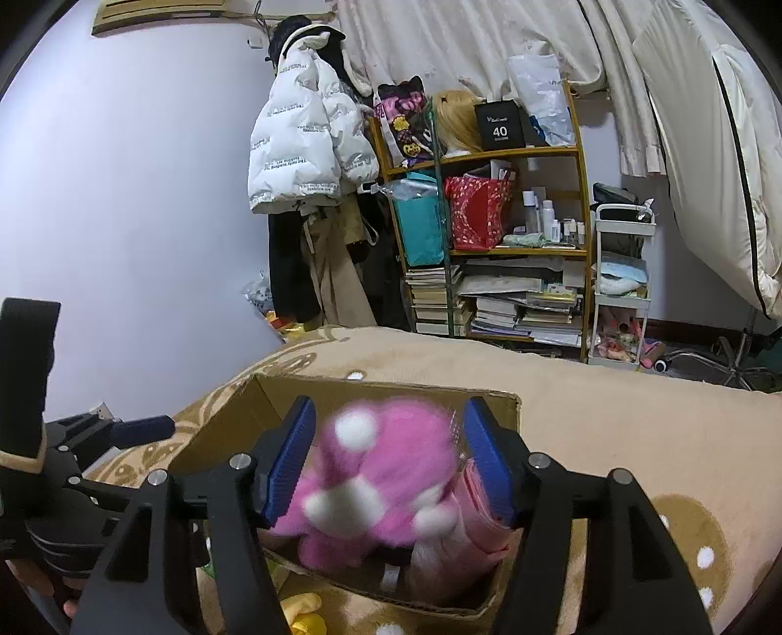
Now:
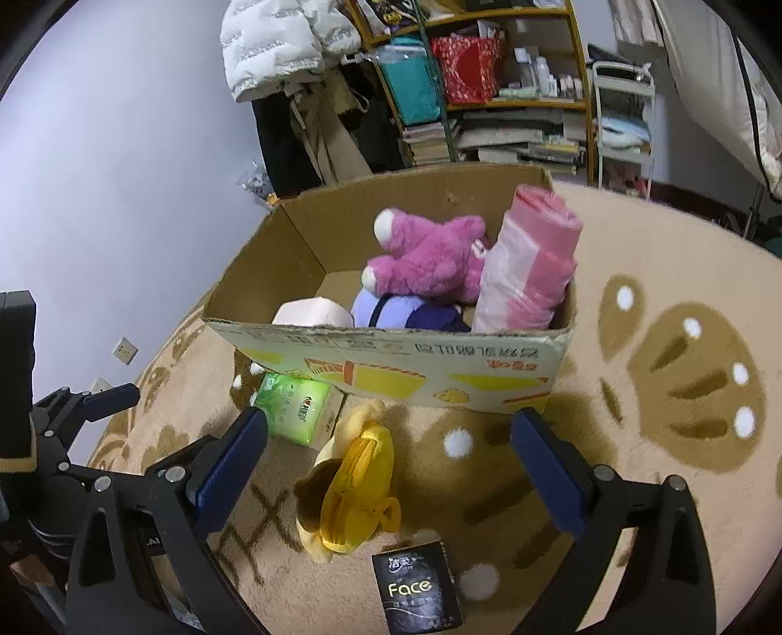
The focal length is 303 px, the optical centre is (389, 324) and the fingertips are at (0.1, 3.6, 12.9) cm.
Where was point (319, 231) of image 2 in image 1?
[289, 411]
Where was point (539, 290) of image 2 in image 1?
[467, 565]
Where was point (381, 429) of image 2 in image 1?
[313, 620]
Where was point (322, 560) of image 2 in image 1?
out of view
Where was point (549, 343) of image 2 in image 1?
[457, 617]
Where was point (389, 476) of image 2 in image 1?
out of view
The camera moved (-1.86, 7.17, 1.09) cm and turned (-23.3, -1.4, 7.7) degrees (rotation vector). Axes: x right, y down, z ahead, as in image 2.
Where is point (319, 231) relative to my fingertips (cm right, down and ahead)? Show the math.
Match in image 1: (289, 411)
Lens distortion: too large to triangulate
Depth by eye ≈ 28.9 cm
Right of the camera ≈ -7.0 cm
Down from the camera ≈ -9.3 cm
From the fingertips = (right, down, depth) − fingertips = (-7.0, -9.3, 28.9) − (0.1, 3.6, 12.9) = (-7.1, -12.9, 16.0) cm
Would closing now pinch that exact spot? no
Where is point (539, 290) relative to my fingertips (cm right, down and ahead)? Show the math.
Match in image 1: (467, 565)
Lens distortion: too large to triangulate
Depth by eye ≈ 12.6 cm
Right of the camera ≈ 6.9 cm
Down from the camera ≈ -1.6 cm
From the fingertips = (right, down, depth) − fingertips = (6.9, -1.6, 12.6) − (0.1, 3.6, 12.9) = (6.8, -5.2, -0.3) cm
Would closing now pinch that exact spot? no
